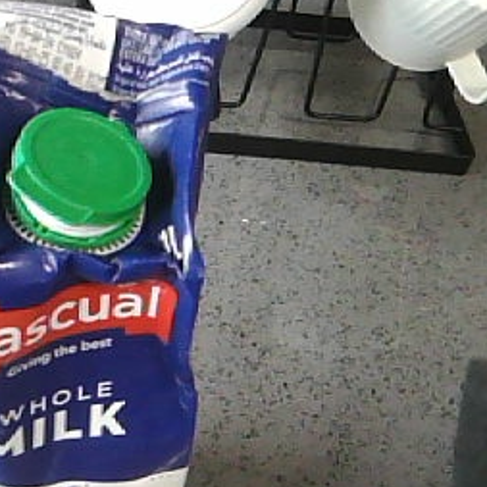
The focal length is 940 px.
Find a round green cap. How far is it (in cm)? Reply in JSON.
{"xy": [79, 178], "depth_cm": 20.1}
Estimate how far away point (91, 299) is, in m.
0.213
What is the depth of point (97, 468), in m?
0.241
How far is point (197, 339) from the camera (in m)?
0.417
